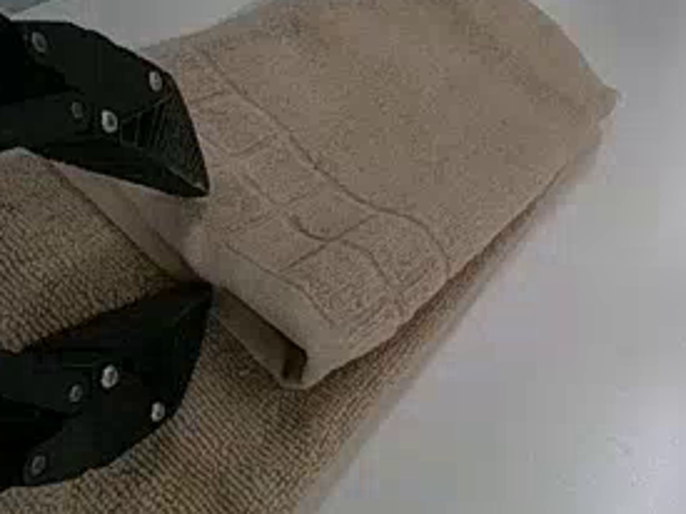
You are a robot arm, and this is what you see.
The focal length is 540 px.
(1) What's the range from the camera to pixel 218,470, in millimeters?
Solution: roughly 178 millimeters
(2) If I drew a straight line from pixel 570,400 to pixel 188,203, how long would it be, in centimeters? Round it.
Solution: roughly 18 centimeters
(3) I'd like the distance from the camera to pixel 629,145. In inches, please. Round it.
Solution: roughly 13 inches
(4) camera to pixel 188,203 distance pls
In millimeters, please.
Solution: roughly 207 millimeters
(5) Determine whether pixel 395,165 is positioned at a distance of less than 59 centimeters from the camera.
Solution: yes
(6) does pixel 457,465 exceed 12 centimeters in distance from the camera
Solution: yes
